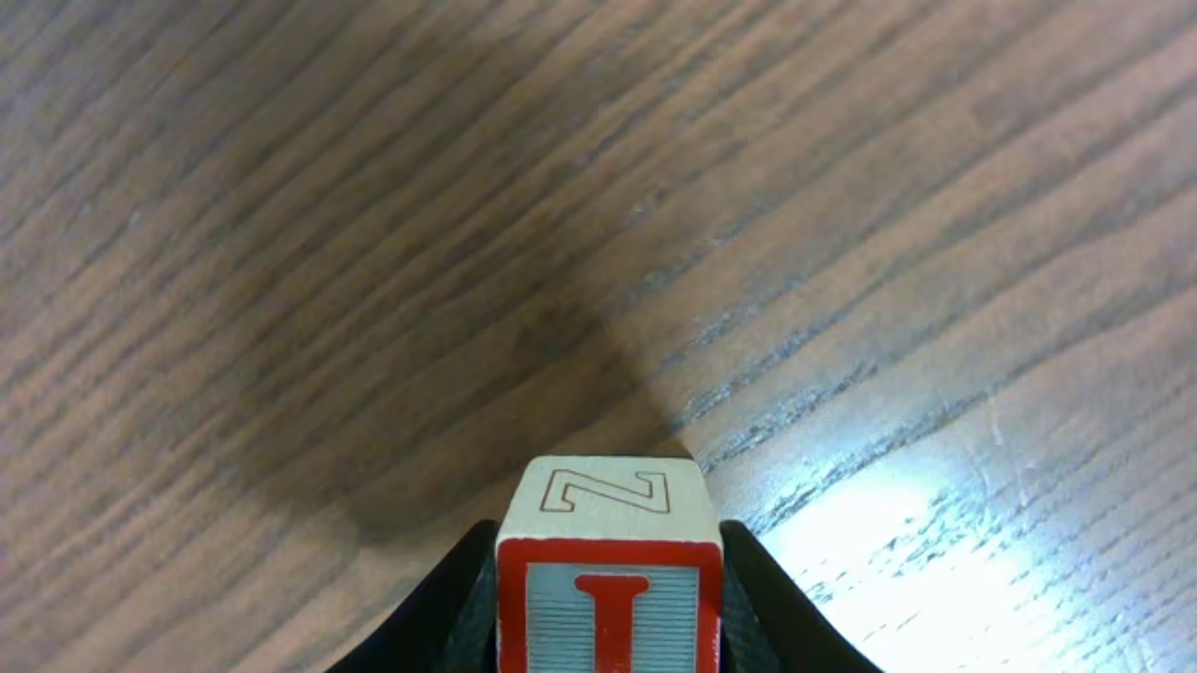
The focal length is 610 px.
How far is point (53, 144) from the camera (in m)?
0.103
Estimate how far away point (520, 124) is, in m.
0.100
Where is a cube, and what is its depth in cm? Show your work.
Position in the image: (608, 548)
Opposite edges: (498, 564), (721, 564)
Size in the image = 721 − 498 = 223 px
Actual size ≈ 2.9 cm
Depth = focal length × actual size ÷ size in the image = 610 × 2.9 ÷ 223 = 7.9 cm
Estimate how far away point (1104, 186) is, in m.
0.099
